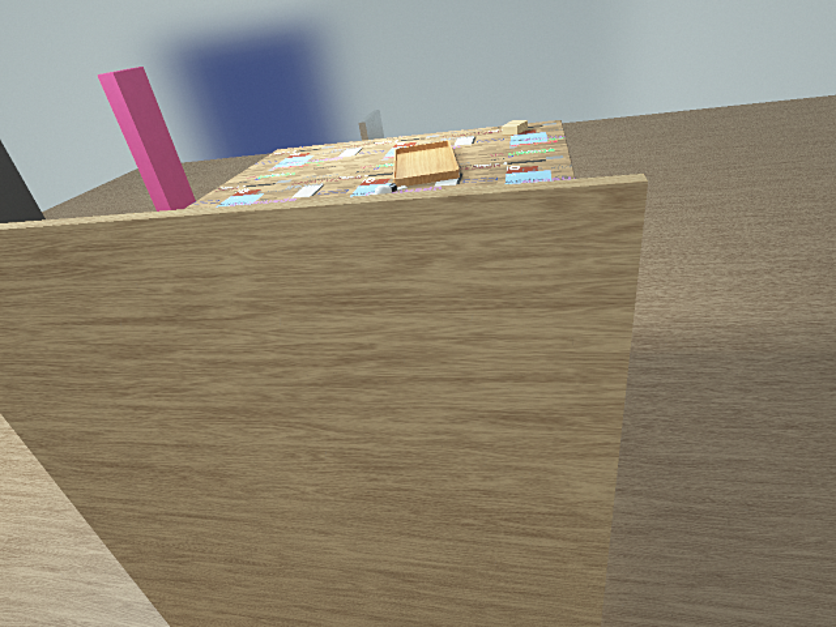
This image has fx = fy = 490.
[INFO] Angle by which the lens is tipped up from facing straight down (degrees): 58°
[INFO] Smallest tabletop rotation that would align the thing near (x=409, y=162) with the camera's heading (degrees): 4°
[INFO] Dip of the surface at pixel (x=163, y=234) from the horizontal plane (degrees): 90°
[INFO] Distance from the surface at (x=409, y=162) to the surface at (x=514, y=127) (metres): 0.303m
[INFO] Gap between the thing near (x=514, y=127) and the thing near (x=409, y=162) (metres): 0.152m
